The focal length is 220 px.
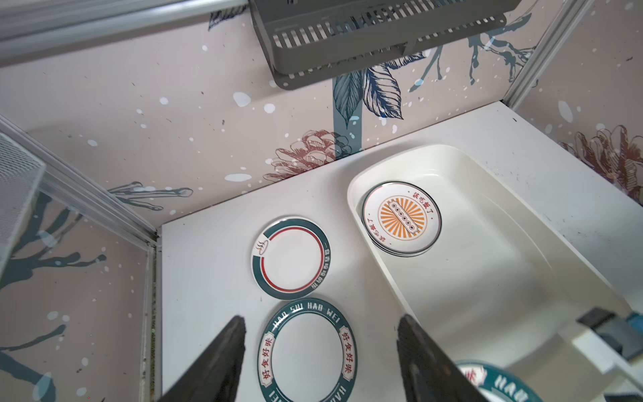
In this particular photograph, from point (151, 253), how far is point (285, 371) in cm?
44.9

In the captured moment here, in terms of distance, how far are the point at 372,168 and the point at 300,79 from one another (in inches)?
11.00

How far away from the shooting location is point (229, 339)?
0.079m

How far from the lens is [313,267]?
0.501 m

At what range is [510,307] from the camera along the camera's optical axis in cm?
43.7

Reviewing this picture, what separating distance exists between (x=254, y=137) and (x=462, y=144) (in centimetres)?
59.5

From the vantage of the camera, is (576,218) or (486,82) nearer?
(576,218)

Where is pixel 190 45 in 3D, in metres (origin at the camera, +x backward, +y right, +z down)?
(-0.365, -0.210, -0.227)

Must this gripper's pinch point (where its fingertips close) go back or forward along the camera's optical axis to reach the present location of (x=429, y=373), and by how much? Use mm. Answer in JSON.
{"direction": "back", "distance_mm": 25}

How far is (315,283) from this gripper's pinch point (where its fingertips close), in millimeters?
399

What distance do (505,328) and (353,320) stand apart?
280 millimetres

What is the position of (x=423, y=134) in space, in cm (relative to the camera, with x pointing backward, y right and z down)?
(-70.5, 32.4, -17.9)

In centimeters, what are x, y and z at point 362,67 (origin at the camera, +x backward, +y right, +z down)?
(-33.0, 6.2, -17.5)

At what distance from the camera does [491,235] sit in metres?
0.514

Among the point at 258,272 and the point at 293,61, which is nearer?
the point at 293,61

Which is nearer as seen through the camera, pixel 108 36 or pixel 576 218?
pixel 108 36

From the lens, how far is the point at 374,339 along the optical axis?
42.8cm

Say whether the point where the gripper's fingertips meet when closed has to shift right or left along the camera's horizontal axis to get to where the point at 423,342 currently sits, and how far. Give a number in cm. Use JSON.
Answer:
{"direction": "right", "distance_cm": 3.6}

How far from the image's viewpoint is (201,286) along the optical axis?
0.498 m

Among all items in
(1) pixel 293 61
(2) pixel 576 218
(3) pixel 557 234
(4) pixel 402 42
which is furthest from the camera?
(2) pixel 576 218

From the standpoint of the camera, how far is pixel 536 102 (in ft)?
2.389

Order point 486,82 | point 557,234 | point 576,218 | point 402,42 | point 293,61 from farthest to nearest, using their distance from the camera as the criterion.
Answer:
point 486,82 → point 576,218 → point 557,234 → point 402,42 → point 293,61

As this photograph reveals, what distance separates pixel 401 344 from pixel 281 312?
1.335 feet

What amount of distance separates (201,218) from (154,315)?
22.2 centimetres

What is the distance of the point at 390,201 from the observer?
560 mm

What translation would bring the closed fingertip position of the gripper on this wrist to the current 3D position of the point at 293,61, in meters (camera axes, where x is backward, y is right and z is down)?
(-0.184, -0.032, -0.206)

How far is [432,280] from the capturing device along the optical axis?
0.471 metres
